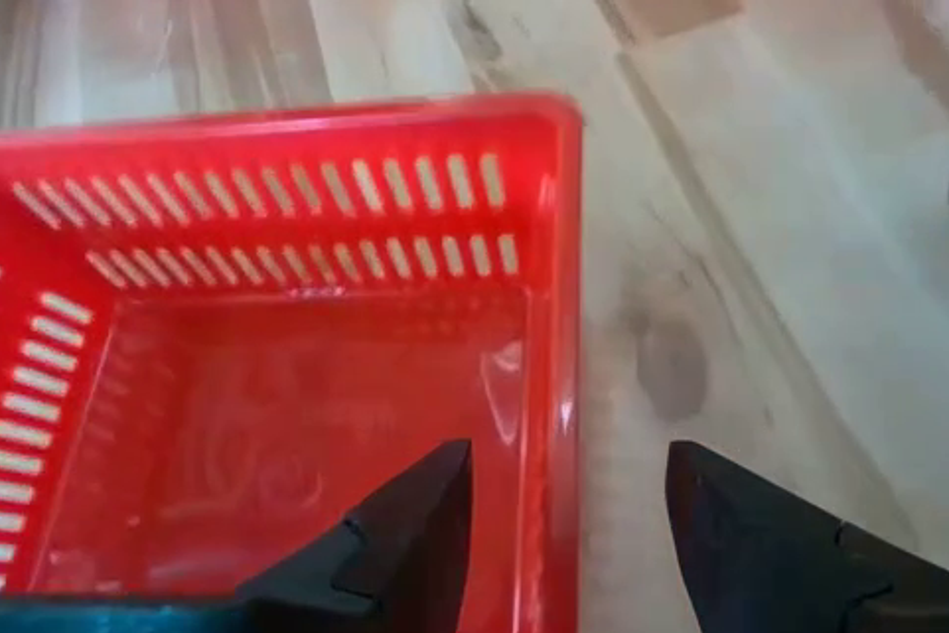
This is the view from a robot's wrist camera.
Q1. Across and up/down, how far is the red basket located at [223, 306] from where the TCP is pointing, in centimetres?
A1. Slide 9.5 cm to the left and 0.8 cm up.

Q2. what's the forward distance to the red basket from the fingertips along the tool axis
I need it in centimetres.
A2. Close to 7.8 cm.

